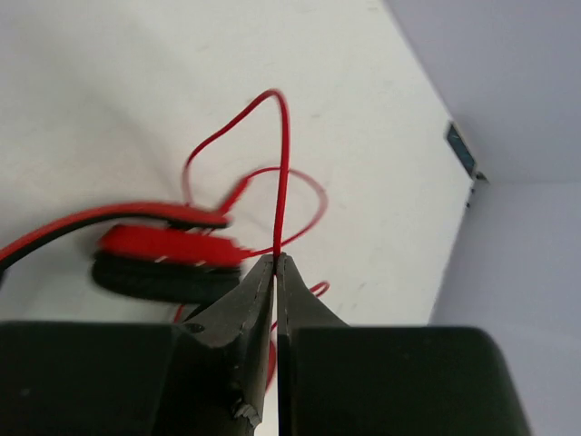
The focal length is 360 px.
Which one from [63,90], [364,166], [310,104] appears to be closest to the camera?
[63,90]

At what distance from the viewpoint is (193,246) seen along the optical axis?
0.188 meters

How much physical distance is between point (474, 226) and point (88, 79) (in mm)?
608

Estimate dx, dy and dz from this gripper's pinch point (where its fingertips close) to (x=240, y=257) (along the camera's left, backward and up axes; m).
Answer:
(0.022, -0.052, -0.003)

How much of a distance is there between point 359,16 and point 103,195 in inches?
12.25

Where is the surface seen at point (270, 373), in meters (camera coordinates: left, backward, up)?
(0.003, -0.048, -0.021)

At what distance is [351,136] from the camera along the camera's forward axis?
377mm

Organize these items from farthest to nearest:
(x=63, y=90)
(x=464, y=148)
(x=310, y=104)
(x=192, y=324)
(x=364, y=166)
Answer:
(x=464, y=148) > (x=364, y=166) > (x=310, y=104) > (x=63, y=90) > (x=192, y=324)

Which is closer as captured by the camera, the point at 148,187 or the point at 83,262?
the point at 83,262

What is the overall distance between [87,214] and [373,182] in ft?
0.967

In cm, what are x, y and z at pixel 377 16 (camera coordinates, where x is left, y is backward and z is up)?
(-9.5, -38.9, 22.8)

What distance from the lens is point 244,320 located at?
0.079 metres

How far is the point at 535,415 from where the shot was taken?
437 millimetres

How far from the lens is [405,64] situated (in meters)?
0.427

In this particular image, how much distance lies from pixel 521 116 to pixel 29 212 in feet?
1.799

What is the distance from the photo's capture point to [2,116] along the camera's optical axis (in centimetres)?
19.5

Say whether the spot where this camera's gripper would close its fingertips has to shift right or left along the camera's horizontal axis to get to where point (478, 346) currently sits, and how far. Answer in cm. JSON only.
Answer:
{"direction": "right", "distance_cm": 2.4}

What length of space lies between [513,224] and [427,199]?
0.209 meters

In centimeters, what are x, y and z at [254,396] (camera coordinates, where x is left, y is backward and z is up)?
(0.7, -7.0, -3.4)

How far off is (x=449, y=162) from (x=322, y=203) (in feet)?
0.859

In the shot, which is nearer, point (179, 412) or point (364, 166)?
point (179, 412)

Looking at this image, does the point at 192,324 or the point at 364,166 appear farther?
the point at 364,166

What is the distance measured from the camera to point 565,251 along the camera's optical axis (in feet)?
1.675

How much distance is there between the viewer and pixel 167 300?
0.187 m

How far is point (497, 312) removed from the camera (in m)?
0.524

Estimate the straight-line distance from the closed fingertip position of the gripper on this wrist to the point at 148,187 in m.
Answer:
0.142

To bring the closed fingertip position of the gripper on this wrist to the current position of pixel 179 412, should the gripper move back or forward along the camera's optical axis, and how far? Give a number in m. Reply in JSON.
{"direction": "back", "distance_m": 0.114}
